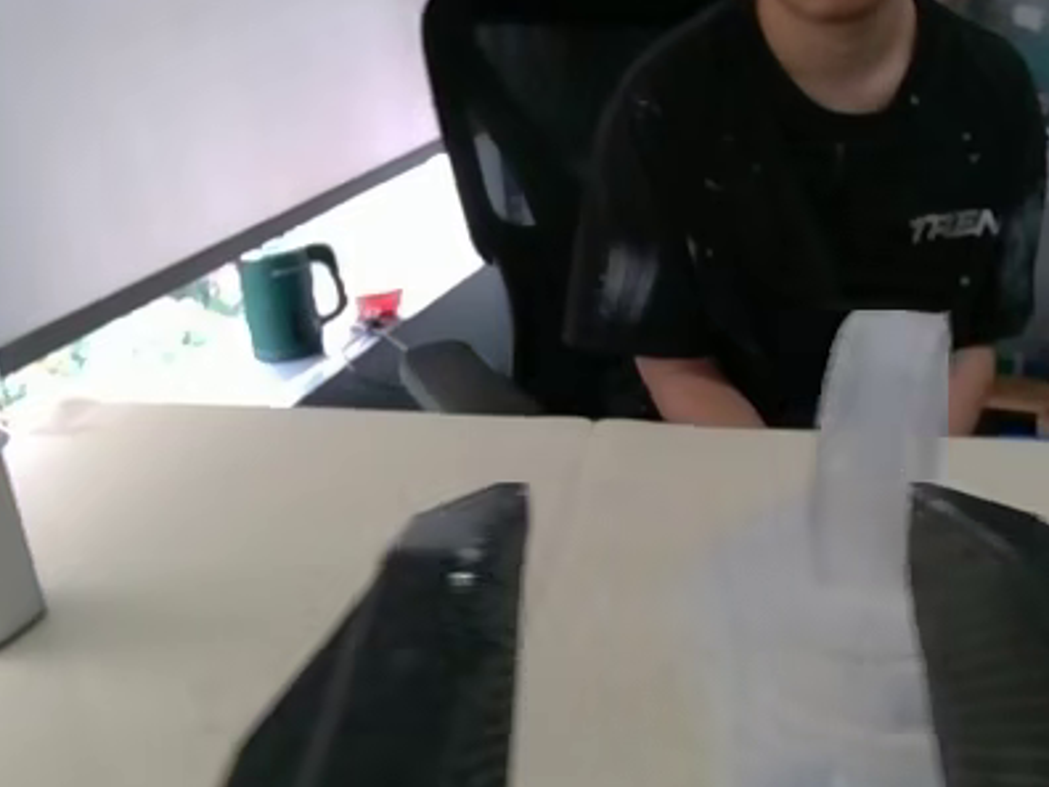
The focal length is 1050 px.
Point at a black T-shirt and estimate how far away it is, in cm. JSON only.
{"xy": [817, 200], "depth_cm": 91.8}
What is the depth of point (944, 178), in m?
0.941
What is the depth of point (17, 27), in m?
0.962
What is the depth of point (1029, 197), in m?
0.997
